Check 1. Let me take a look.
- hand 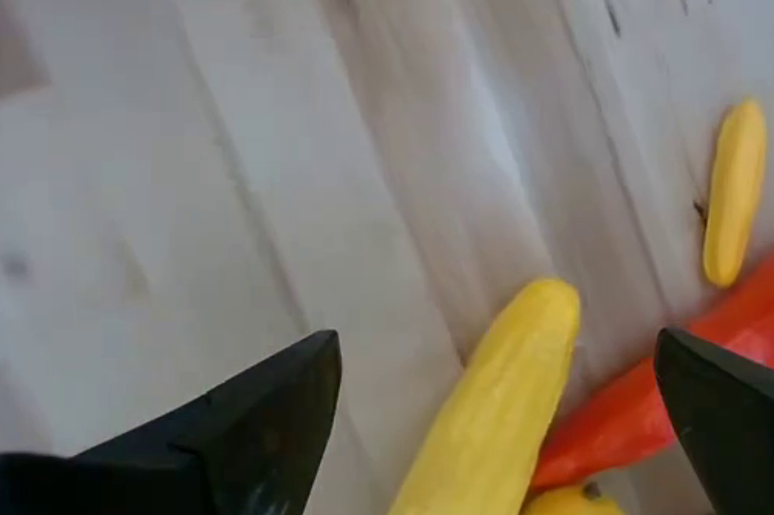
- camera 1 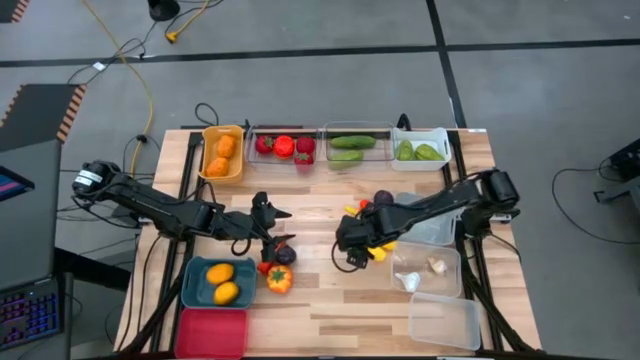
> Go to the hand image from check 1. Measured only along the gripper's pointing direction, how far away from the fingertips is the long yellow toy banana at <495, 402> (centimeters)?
3.1 cm.
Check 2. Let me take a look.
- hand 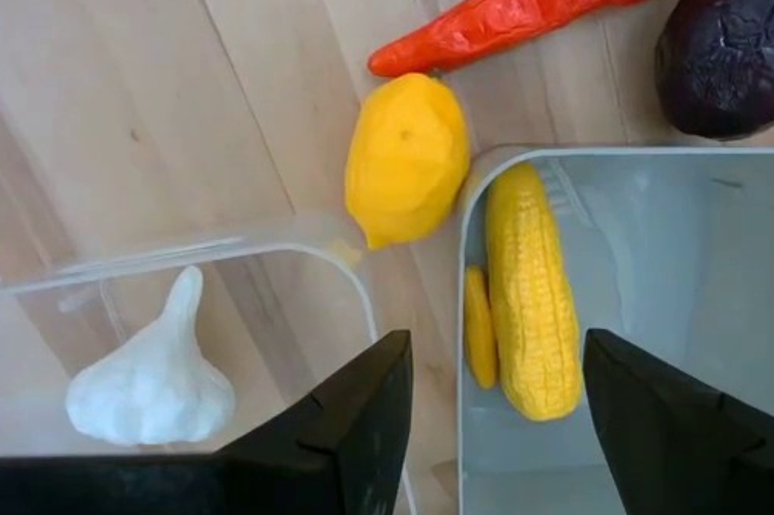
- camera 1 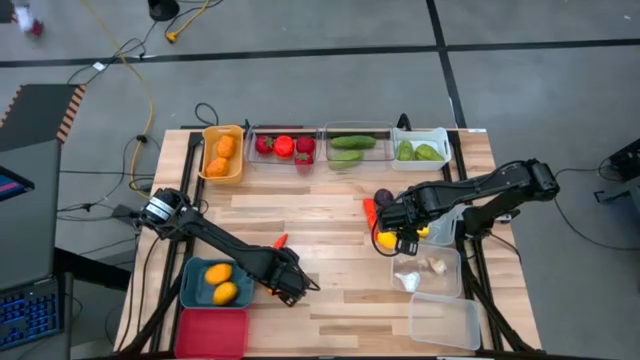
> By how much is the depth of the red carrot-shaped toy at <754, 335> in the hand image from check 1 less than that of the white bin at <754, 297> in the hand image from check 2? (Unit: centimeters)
4.8 cm.
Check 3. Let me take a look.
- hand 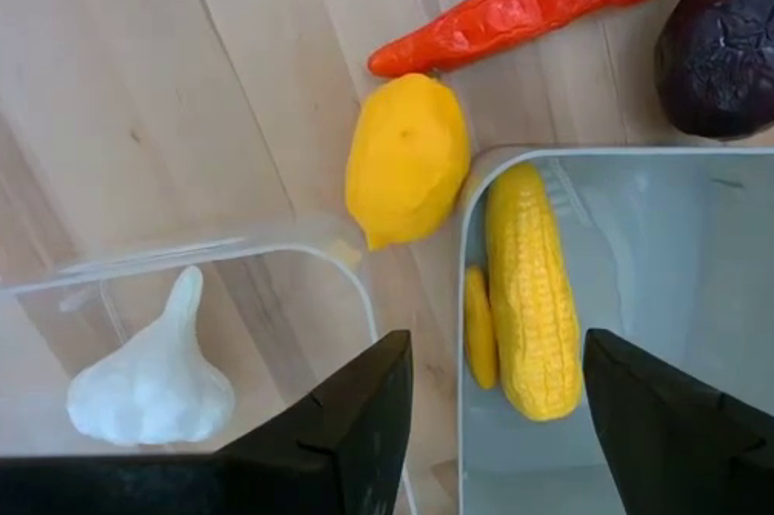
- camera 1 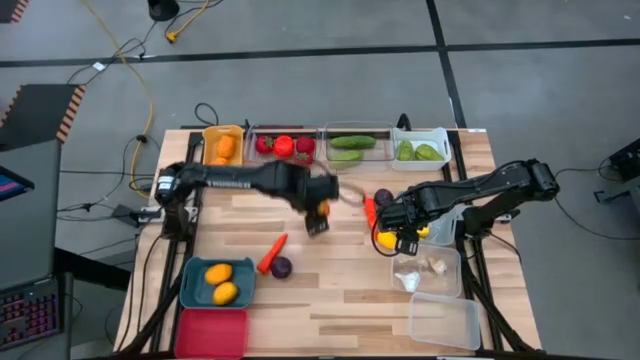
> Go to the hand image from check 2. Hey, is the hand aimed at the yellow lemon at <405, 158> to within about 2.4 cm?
No.
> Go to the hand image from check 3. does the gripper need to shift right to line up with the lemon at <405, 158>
No.
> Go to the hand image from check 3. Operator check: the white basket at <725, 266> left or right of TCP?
Right.
